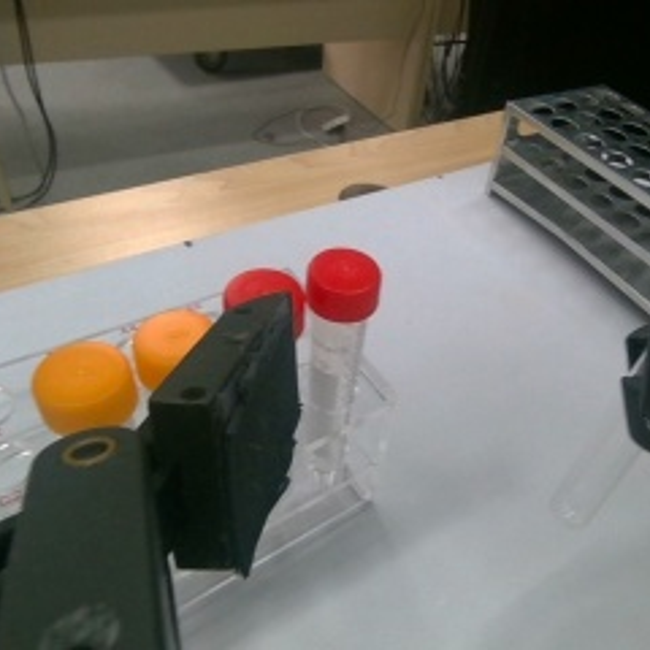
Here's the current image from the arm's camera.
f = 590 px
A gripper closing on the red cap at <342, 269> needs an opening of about 1.9 cm.
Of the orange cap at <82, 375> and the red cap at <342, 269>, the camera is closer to the orange cap.
